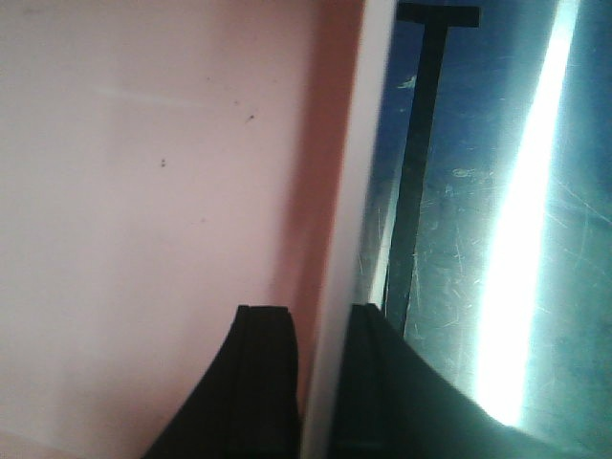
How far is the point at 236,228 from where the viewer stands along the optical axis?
0.637ft

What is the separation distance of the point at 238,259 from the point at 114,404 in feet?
0.237

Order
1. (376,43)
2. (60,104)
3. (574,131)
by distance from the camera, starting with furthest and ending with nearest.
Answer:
(574,131), (60,104), (376,43)

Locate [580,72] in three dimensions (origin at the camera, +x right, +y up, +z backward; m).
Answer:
(0.141, 0.072, -0.244)

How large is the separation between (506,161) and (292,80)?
12.8 cm

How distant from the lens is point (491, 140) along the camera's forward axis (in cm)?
25.1

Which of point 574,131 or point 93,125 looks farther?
point 574,131

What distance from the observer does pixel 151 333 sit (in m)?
0.186

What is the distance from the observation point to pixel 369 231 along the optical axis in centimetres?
25.1

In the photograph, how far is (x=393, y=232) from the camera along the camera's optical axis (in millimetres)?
249

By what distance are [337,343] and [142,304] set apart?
0.401ft

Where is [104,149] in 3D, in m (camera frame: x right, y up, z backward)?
(-0.079, 0.025, -0.189)

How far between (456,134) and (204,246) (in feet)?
0.479

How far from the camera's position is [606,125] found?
9.66 inches

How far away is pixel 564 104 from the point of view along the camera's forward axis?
9.65 inches

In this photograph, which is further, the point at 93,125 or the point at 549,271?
the point at 549,271

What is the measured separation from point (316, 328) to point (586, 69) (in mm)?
196

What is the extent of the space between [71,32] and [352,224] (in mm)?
149

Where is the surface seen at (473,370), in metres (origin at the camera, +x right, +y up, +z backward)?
(0.094, -0.088, -0.266)

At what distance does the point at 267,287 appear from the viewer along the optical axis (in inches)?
7.32

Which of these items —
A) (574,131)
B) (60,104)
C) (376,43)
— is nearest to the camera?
(376,43)

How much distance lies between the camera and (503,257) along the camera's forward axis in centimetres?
24.8

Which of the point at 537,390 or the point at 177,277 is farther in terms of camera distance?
the point at 537,390
